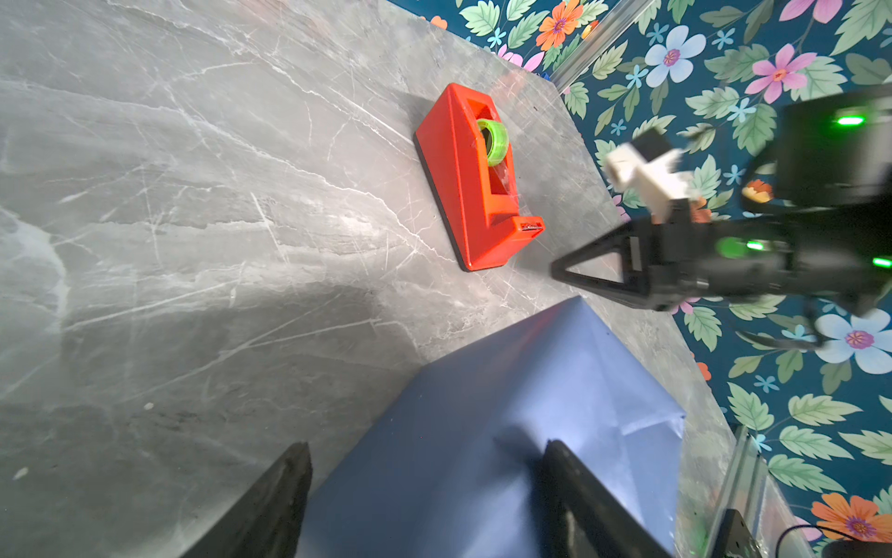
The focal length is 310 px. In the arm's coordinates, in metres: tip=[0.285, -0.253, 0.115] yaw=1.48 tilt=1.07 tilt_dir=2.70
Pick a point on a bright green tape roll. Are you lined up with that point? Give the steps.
Bright green tape roll: pixel (494, 130)
Spot straight below the gripper: (425, 462)
Offset right in the image: about 0.092 m
Offset up in the image: about 0.243 m
Image right, in the arm's axes = (cos(yaw), sin(yaw)) = (cos(1.48), sin(1.48)) = (0.091, 0.996)
Image up, in the arm's axes = (-sin(yaw), cos(yaw)) = (-0.996, 0.091)
Move = offset right * image right + offset up * image up = 0.092 * (0.091, 0.996) + 0.243 * (-0.996, 0.091) = (-0.234, 0.114) m
Target = tip + move = (0.285, -0.253) + (-0.234, 0.114) = (0.051, -0.139) m
Distance to move = sqrt((-0.234)^2 + 0.114^2) = 0.260 m
Lined up (within 0.02 m)? 0.260 >= 0.02, so no
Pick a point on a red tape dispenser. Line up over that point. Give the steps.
Red tape dispenser: pixel (462, 144)
Spot straight below the gripper: (425, 462)
Offset right in the image: about 0.075 m
Offset up in the image: about 0.238 m
Image right, in the arm's axes = (cos(yaw), sin(yaw)) = (cos(1.48), sin(1.48)) = (0.091, 0.996)
Image up, in the arm's axes = (-sin(yaw), cos(yaw)) = (-0.996, 0.091)
Move = offset right * image right + offset up * image up = 0.075 * (0.091, 0.996) + 0.238 * (-0.996, 0.091) = (-0.230, 0.096) m
Target = tip + move = (0.285, -0.253) + (-0.230, 0.096) = (0.055, -0.157) m
Distance to move = sqrt((-0.230)^2 + 0.096^2) = 0.249 m
Lined up already (within 0.02 m)? 0.249 >= 0.02, so no
